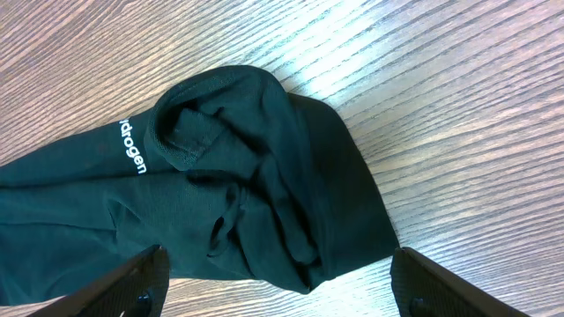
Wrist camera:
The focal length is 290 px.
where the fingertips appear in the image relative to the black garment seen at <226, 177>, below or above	Below.
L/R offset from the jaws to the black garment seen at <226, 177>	Left by 2 inches.
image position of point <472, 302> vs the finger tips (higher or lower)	Lower.
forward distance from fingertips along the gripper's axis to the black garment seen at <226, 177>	5 inches.
